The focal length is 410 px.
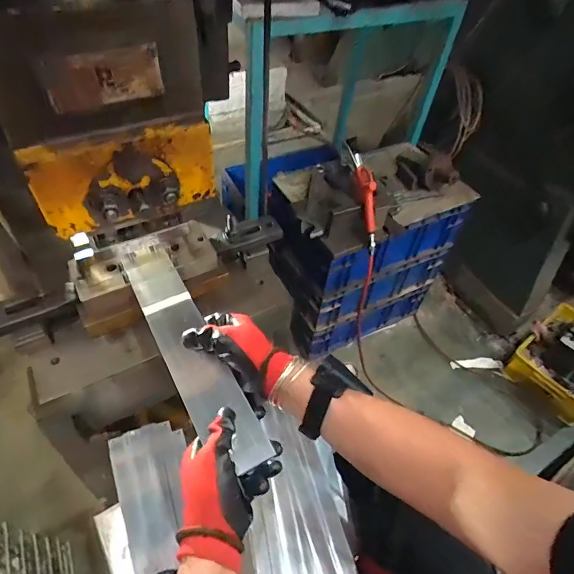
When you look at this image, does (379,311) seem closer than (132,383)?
No

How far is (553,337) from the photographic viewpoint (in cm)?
121.2

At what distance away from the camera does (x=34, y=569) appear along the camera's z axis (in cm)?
71.8

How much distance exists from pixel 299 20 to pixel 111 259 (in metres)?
0.72

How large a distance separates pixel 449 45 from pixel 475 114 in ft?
0.91

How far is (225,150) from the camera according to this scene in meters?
1.57

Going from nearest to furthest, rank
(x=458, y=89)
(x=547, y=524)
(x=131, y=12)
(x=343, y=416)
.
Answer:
(x=547, y=524) → (x=131, y=12) → (x=343, y=416) → (x=458, y=89)

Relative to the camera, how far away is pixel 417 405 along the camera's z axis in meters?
1.38

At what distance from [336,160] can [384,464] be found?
952mm

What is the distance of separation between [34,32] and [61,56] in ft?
0.07

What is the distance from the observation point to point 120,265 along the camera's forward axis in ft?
1.83

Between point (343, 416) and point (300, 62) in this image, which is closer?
point (343, 416)

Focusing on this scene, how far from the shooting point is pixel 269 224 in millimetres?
666

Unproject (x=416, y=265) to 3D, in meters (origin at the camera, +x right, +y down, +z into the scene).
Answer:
(0.395, -0.067, 1.245)

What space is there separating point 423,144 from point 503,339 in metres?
0.73

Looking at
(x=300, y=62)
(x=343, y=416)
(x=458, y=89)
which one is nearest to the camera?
(x=343, y=416)

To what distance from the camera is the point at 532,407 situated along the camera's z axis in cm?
131.5

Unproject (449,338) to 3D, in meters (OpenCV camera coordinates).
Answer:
(0.605, 0.192, 1.524)

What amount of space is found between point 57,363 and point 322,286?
0.70 m

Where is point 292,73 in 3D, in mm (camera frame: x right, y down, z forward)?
(37, -1324, 2540)

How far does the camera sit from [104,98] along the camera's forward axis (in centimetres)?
34.1

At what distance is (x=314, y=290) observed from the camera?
3.711ft

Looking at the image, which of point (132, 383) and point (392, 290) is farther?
point (392, 290)
